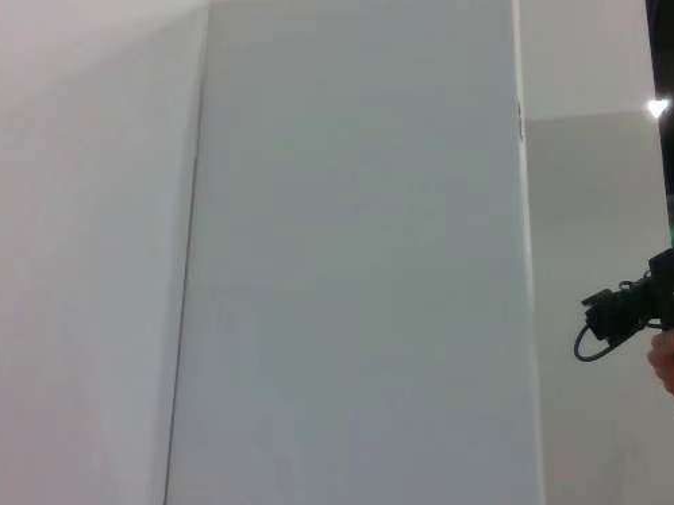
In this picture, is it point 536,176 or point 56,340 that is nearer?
point 56,340

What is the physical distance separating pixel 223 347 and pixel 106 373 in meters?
0.169

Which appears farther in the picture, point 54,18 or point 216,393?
point 216,393

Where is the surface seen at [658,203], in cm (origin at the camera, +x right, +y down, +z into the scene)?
(80.2, -12.3, 205.9)

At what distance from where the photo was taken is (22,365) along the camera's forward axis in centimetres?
63.5

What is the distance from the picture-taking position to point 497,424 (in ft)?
2.702

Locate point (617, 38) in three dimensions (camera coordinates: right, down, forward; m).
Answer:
(0.756, -0.576, 2.243)

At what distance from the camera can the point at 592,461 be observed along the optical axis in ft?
5.875

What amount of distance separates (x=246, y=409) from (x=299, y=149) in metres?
0.307

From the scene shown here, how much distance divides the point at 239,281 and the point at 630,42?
169.4 centimetres

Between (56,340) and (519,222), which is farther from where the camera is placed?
(519,222)

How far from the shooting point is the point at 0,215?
0.623 meters

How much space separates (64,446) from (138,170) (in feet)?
0.968

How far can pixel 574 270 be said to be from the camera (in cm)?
203.9

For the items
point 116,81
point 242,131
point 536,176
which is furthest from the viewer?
point 536,176

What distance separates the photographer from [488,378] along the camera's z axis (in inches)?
33.08

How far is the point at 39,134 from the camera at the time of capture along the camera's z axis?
2.234 feet

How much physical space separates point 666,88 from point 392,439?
18.351 ft

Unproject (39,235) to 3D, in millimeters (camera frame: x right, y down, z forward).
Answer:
(-238, -13, 669)

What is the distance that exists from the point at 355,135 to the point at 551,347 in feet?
3.905

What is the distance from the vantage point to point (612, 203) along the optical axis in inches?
81.97

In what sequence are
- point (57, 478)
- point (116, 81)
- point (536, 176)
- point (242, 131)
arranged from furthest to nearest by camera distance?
1. point (536, 176)
2. point (242, 131)
3. point (116, 81)
4. point (57, 478)

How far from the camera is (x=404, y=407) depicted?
84.5 cm
